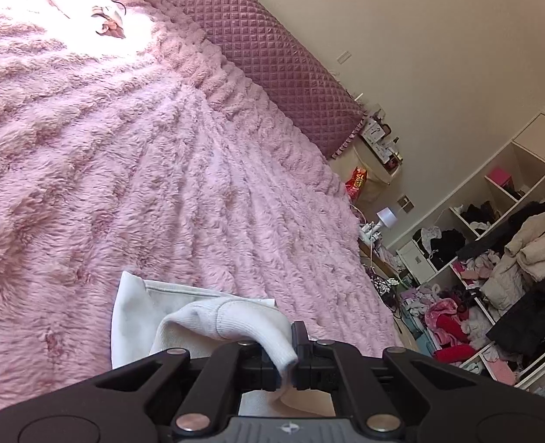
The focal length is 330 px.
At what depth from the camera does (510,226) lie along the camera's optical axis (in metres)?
2.07

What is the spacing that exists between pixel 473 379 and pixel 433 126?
2627 millimetres

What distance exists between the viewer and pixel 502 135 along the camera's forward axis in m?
2.35

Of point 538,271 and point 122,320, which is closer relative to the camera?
point 122,320

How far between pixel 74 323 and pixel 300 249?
59.5cm

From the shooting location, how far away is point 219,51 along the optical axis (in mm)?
1474

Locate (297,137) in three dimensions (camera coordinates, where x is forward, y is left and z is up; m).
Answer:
(1.702, -0.127, 0.448)

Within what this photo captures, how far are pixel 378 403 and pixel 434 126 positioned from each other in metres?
2.64

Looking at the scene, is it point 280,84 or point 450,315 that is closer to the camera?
point 280,84

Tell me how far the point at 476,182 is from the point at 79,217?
3.08 meters

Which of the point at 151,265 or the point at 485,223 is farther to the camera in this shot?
the point at 485,223

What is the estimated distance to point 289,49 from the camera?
1683 millimetres

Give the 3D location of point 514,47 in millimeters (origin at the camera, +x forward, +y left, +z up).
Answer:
(1867, -1967, 1526)

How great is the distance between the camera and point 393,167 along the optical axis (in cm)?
219.3

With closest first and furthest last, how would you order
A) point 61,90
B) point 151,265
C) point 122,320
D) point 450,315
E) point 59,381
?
point 59,381, point 122,320, point 151,265, point 61,90, point 450,315

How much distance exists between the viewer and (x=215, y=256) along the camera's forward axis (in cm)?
45.4

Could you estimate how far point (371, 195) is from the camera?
84.64 inches

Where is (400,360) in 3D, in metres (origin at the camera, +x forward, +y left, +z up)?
(0.085, -0.038, -0.040)

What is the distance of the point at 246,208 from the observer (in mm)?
701

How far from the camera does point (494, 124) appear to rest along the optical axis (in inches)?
89.72

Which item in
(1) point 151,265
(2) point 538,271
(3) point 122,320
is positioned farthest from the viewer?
(2) point 538,271

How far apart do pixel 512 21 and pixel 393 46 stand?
1202 millimetres

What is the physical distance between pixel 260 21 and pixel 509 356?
8.270 ft
